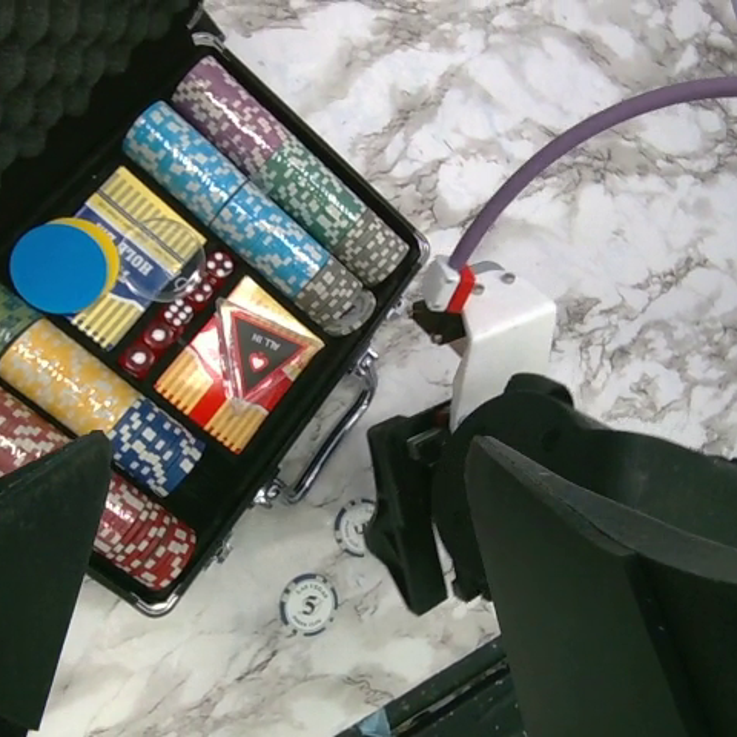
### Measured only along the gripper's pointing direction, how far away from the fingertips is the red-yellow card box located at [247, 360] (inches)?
Something like 6.3 inches.

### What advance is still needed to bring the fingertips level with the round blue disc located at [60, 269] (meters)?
The round blue disc located at [60, 269] is 0.175 meters ahead.

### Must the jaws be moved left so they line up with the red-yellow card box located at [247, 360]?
Yes

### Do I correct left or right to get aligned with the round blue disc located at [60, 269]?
For the round blue disc located at [60, 269], it's left.

